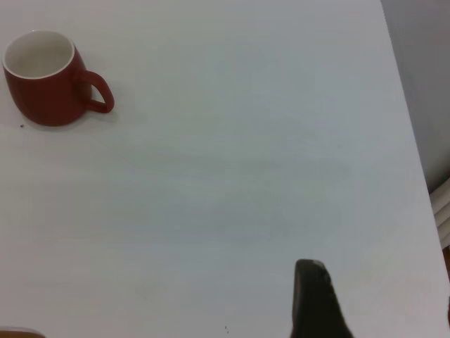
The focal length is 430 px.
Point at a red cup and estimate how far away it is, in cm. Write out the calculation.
Pixel: (46, 81)
Edges: (40, 31), (71, 122)
Apparent span = √((71 - 40)² + (122 - 31)²) = 96 px
Actual span ≈ 11.1 cm
Depth = focal length × actual span / apparent span = 430 × 11.1 / 96 = 49.7 cm
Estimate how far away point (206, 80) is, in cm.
60.4
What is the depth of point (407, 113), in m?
0.60
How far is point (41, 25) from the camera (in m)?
0.63
